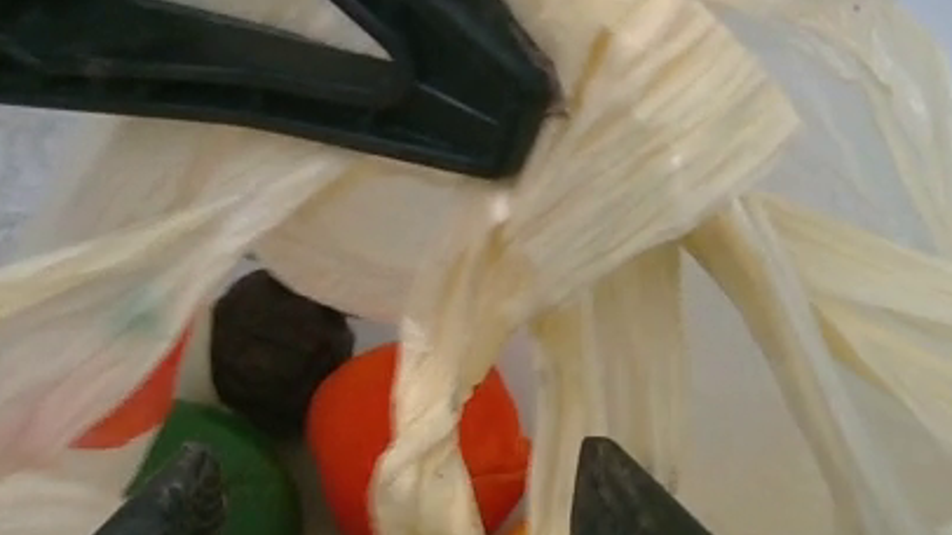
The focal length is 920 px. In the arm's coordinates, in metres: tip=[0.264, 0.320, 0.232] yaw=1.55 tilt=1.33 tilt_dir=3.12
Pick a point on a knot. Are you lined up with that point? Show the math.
Knot: at (650, 95)
Going straight down, the gripper lands: below the picture
Error right in the picture ≈ 0.022 m
Error up in the picture ≈ 0.014 m
Picture right, in the arm's axes = (cos(yaw), sin(yaw)) = (cos(1.55), sin(1.55)) = (0.021, 1.000)
Picture up, in the arm's axes = (-sin(yaw), cos(yaw)) = (-1.000, 0.021)
Move = error right · picture right + error up · picture up = 0.022 · (0.021, 1.000) + 0.014 · (-1.000, 0.021) = (-0.014, 0.022) m
Target = tip + move = (0.264, 0.320) + (-0.014, 0.022) = (0.250, 0.342) m
Length of the move = √((-0.014)² + 0.022²) = 0.026 m
Lined up (within 0.02 m)? 0.026 ≥ 0.02, so no
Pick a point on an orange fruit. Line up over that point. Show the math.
Orange fruit: at (348, 432)
Going straight down, the gripper lands: below the picture
Error right in the picture ≈ -0.012 m
Error up in the picture ≈ 0.115 m
Picture right, in the arm's axes = (cos(yaw), sin(yaw)) = (cos(1.55), sin(1.55)) = (0.021, 1.000)
Picture up, in the arm's axes = (-sin(yaw), cos(yaw)) = (-1.000, 0.021)
Move = error right · picture right + error up · picture up = -0.012 · (0.021, 1.000) + 0.115 · (-1.000, 0.021) = (-0.115, -0.010) m
Target = tip + move = (0.264, 0.320) + (-0.115, -0.010) = (0.149, 0.310) m
Length of the move = √((-0.115)² + (-0.010)²) = 0.115 m
Lined up before the move (within 0.02 m)? 0.115 ≥ 0.02, so no
